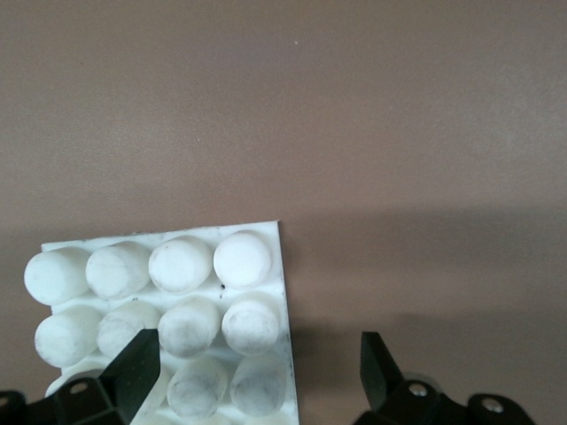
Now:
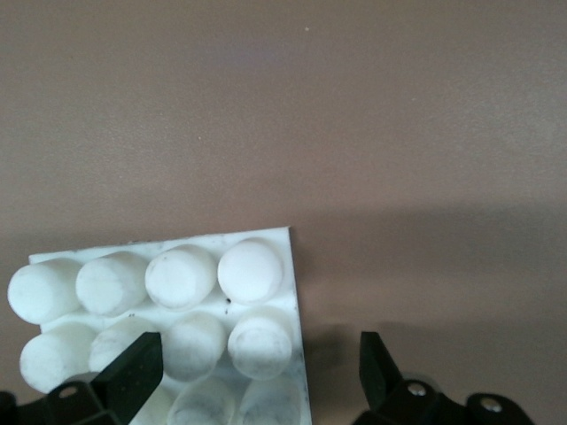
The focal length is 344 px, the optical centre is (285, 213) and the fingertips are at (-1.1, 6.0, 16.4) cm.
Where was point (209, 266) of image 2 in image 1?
[206, 255]
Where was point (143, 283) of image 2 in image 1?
[147, 269]
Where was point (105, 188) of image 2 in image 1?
[112, 183]
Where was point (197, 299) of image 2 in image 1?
[194, 284]
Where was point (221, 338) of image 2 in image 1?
[216, 320]
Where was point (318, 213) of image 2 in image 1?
[304, 209]
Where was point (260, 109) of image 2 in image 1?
[254, 114]
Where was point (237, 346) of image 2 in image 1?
[230, 326]
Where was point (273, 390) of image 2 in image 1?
[261, 365]
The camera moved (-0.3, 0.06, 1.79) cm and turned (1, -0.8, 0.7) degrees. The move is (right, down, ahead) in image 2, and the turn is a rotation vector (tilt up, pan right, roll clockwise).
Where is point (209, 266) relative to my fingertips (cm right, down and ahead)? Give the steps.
Match in image 1: (206, 255)
Lens distortion: small
Without the rotation = (206, 255) rotated by (-1, 0.8, -0.7) degrees = (211, 262)
Shift in y = 262 - 266 = -4 px, too small to triangulate
Depth by eye: about 15.2 cm
Right of the camera = (x - centre x) * depth / focal length = (209 - 285) * 15.2 / 344 = -3.4 cm
Down from the camera = (y - centre y) * depth / focal length = (266 - 213) * 15.2 / 344 = 2.3 cm
Offset = (right, down, depth) - fingertips = (-3.4, 2.3, 15.2) - (-1.1, 6.0, 16.4) = (-2.3, -3.7, -1.2) cm
Between the fingers? no
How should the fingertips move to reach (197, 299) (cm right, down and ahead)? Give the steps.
Match in image 1: (194, 284)
Lens distortion: small
Without the rotation = (194, 284) rotated by (-1, 0.8, -0.7) degrees = (200, 291)
Shift in y = 291 - 299 = -8 px, too small to triangulate
Depth by eye: about 14.6 cm
Right of the camera = (x - centre x) * depth / focal length = (197 - 285) * 14.6 / 344 = -3.7 cm
Down from the camera = (y - centre y) * depth / focal length = (299 - 213) * 14.6 / 344 = 3.6 cm
Offset = (right, down, depth) - fingertips = (-3.7, 3.6, 14.6) - (-1.1, 6.0, 16.4) = (-2.6, -2.4, -1.8) cm
Between the fingers? no
